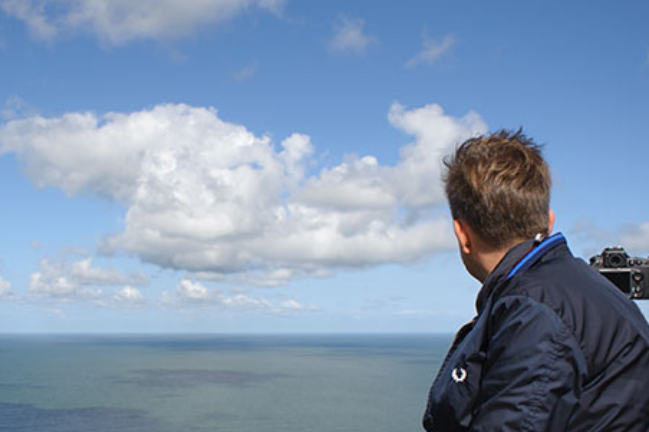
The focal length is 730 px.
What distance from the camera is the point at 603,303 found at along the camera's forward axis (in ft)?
10.0

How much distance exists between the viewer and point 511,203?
129 inches

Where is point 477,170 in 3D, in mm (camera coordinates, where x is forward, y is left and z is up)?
(3347, -638, 184)

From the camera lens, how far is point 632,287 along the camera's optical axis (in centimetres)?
543

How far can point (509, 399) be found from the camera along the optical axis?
284cm

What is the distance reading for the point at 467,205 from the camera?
3.40 metres

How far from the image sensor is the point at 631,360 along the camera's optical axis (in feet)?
9.84

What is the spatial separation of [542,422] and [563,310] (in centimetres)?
44

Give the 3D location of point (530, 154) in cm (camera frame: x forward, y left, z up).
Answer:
(336, -86, 25)

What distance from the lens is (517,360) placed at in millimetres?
2863

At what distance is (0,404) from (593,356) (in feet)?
168

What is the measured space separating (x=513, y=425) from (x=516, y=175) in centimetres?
107

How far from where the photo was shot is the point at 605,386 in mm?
2975

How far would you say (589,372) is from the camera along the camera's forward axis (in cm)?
298

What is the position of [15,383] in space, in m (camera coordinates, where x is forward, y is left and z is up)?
(65.12, 29.83, -16.16)
